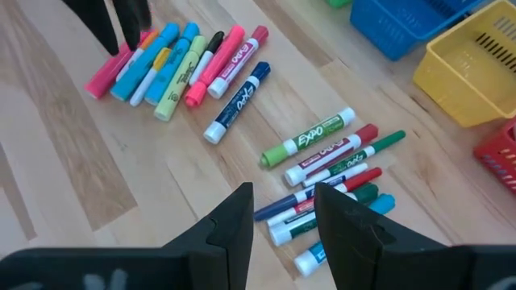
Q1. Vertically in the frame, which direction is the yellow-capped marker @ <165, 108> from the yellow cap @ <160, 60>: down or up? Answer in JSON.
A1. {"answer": "down"}

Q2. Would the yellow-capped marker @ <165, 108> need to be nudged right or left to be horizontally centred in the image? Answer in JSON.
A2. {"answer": "right"}

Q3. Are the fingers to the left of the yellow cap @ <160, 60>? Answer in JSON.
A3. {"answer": false}

